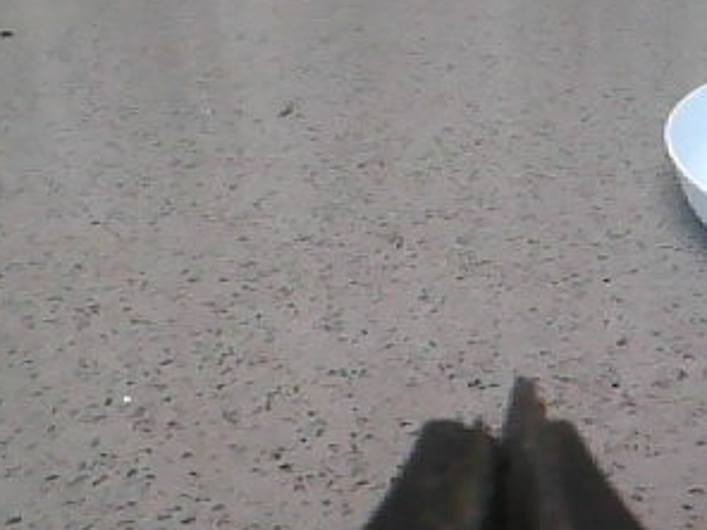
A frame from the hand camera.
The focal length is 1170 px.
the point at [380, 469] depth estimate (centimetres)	25
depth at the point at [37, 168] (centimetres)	42
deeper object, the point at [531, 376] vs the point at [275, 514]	point at [531, 376]
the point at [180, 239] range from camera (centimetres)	36
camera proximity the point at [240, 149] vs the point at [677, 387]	point at [677, 387]
